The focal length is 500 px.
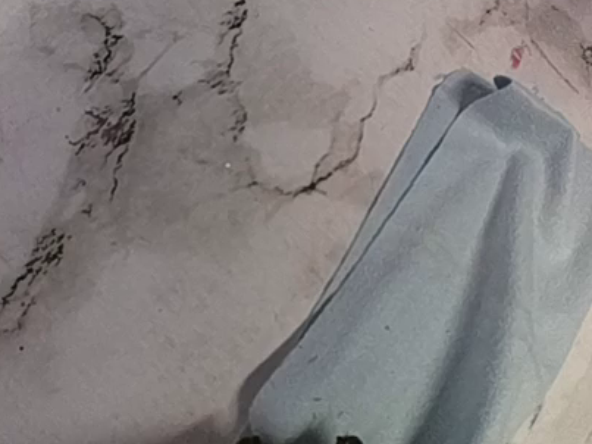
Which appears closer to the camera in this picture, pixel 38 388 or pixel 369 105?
pixel 38 388

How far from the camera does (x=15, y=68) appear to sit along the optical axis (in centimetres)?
10.4

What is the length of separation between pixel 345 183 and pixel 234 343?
0.044 metres

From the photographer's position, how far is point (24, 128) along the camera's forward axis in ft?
0.335

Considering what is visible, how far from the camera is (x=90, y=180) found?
0.340ft

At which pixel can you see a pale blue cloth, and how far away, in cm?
(478,278), 11.4 cm

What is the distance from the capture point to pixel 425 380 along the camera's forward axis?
0.108m

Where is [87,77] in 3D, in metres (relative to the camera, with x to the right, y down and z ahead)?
(-0.050, -0.034, 0.107)

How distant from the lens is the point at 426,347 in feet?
0.359

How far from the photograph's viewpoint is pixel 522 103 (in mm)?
125

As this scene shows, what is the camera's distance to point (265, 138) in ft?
0.371

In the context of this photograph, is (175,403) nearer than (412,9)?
Yes

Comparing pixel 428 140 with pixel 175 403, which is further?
pixel 428 140

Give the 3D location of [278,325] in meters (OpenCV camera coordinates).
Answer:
(-0.004, 0.022, 0.106)

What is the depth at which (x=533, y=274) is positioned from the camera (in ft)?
0.382

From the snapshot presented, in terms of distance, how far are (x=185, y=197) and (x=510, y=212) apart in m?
0.079

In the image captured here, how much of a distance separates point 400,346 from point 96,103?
8.9cm

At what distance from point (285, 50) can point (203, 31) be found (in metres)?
0.021
